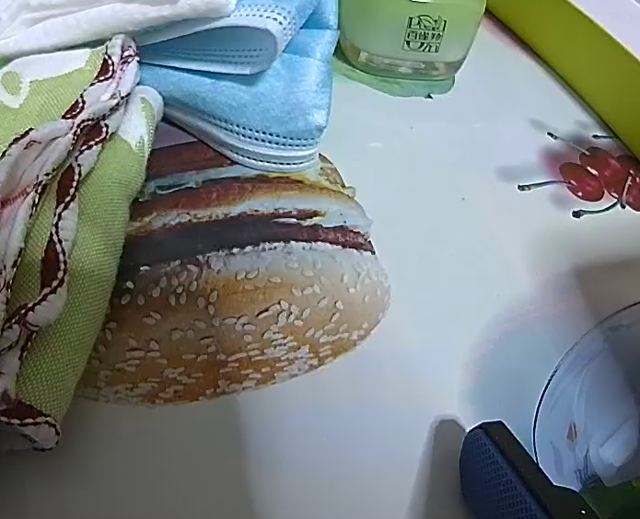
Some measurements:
From where this photo was taken, how far away is the spot at pixel column 167, row 257?
A. 0.140m
B. 0.077m
C. 0.257m
D. 0.042m
A
Distance of the green folded cloth seen at column 5, row 247 from the lens?
A. 0.092m
B. 0.045m
A
Who's closer to the camera, the spot at pixel column 304, row 72 or the spot at pixel column 57, row 293?
A. the spot at pixel column 57, row 293
B. the spot at pixel column 304, row 72
A
distance from camera to the masks seen at column 265, row 81?
A. 0.083m
B. 0.026m
C. 0.046m
D. 0.147m
D
What's the depth to the spot at pixel column 0, row 96?
A. 0.034m
B. 0.255m
C. 0.066m
D. 0.130m
D
Say the depth of the spot at pixel column 283, row 48.
A. 0.132m
B. 0.078m
A
